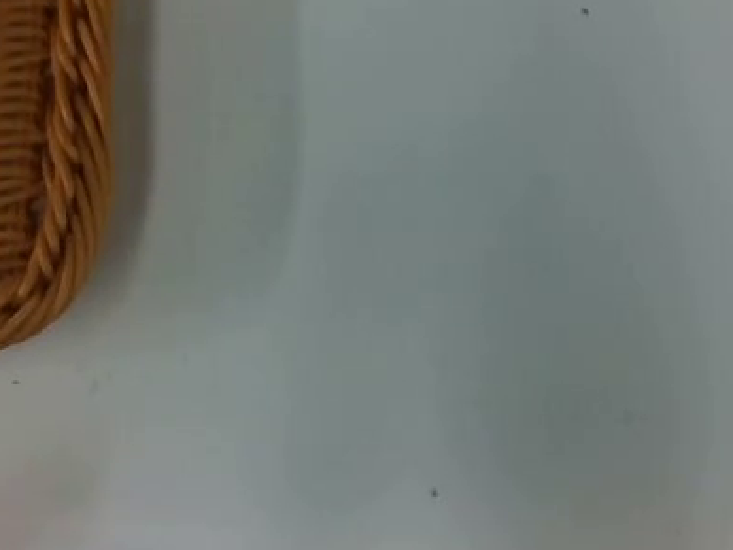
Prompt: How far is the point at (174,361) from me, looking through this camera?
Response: That's 37.0 centimetres.

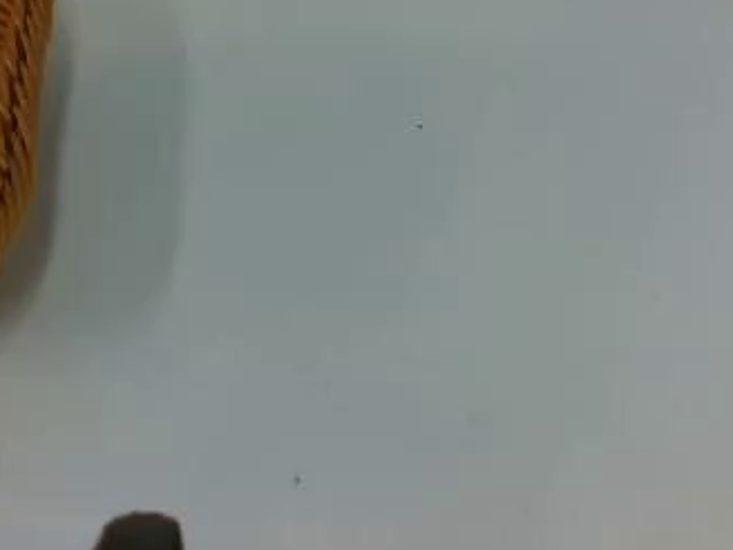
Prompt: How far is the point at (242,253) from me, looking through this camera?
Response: That's 51.2 centimetres.

